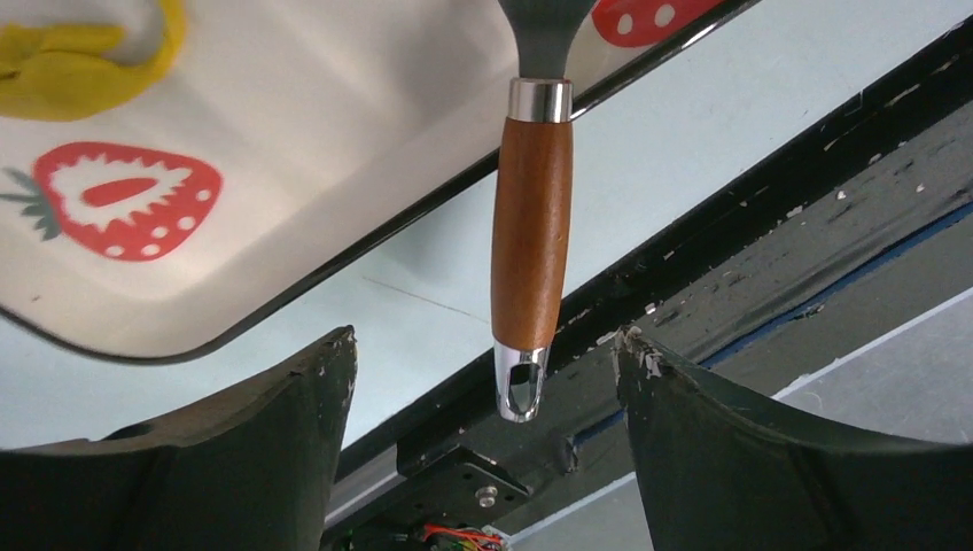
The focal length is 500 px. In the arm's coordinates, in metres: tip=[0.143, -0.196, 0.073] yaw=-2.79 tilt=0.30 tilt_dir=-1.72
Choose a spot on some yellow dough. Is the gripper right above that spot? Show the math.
Yellow dough: pixel (62, 85)
Spot straight below the gripper: (462, 231)
Error right in the image: about -0.112 m
Error up in the image: about 0.068 m
Image right, in the arm's axes = (cos(yaw), sin(yaw)) = (cos(-2.79), sin(-2.79)) = (-0.939, -0.344)
Image up, in the arm's axes = (-sin(yaw), cos(yaw)) = (0.344, -0.939)
Move = error right * image right + error up * image up = -0.112 * (-0.939, -0.344) + 0.068 * (0.344, -0.939) = (0.129, -0.025) m
New position = tip + move = (0.143, -0.196) + (0.129, -0.025) = (0.272, -0.221) m
Distance to move = sqrt(0.129^2 + (-0.025)^2) = 0.131 m
Lined up (within 0.02 m)? 0.131 >= 0.02, so no
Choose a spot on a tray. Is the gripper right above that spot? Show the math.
Tray: pixel (326, 106)
Spot straight below the gripper: (462, 231)
Error right in the image: about -0.044 m
Error up in the image: about 0.054 m
Image right, in the arm's axes = (cos(yaw), sin(yaw)) = (cos(-2.79), sin(-2.79)) = (-0.939, -0.344)
Image up, in the arm's axes = (-sin(yaw), cos(yaw)) = (0.344, -0.939)
Move = error right * image right + error up * image up = -0.044 * (-0.939, -0.344) + 0.054 * (0.344, -0.939) = (0.060, -0.036) m
New position = tip + move = (0.143, -0.196) + (0.060, -0.036) = (0.203, -0.232) m
Distance to move = sqrt(0.060^2 + (-0.036)^2) = 0.070 m
Lined up (within 0.02 m)? 0.070 >= 0.02, so no
